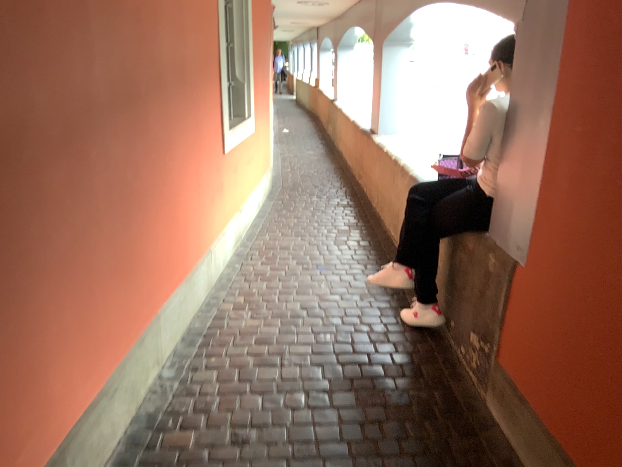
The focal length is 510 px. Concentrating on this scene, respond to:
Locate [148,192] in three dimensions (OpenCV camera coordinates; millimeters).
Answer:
(-649, -171, 2119)

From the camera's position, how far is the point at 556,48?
5.43ft

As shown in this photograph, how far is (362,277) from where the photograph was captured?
3.36 m

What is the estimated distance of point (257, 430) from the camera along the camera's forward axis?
1.98 m

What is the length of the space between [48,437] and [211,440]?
0.64 meters

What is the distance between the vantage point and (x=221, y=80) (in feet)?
10.8

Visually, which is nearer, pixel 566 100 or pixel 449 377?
pixel 566 100

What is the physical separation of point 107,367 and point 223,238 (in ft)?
5.46

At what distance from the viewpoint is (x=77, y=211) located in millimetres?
1562

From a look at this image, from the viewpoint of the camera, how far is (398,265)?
8.14 feet

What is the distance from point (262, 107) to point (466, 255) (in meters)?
2.98

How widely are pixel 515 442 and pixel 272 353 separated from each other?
1.13m

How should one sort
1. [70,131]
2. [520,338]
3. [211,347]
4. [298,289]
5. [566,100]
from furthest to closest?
[298,289] > [211,347] > [520,338] > [566,100] > [70,131]

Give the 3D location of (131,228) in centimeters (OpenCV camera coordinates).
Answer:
(-67, -2, 197)

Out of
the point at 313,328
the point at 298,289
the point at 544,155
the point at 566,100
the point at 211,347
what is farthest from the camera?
the point at 298,289

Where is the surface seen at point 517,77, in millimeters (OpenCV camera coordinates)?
(788, -580, 1915)

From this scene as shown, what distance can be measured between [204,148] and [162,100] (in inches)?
26.7

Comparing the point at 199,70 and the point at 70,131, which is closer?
the point at 70,131

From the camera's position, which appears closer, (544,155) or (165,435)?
(544,155)

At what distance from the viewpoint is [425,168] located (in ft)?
13.7

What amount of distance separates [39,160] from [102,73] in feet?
1.55

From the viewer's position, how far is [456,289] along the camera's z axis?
8.21ft

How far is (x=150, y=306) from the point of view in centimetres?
221
